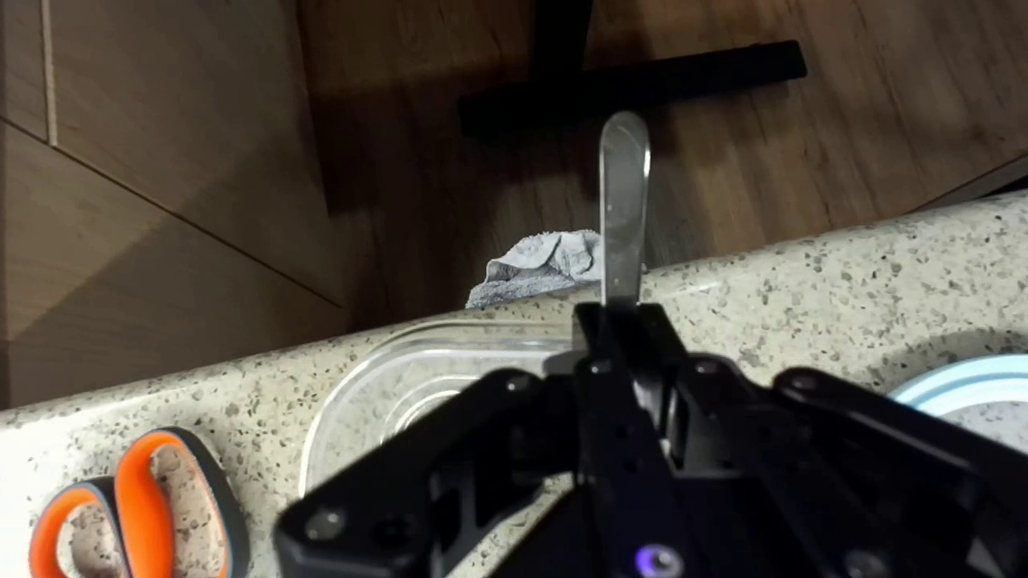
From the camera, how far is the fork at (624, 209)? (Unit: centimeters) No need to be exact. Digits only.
15

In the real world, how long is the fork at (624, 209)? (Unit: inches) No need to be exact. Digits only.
2

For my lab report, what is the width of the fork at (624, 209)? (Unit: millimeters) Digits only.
12

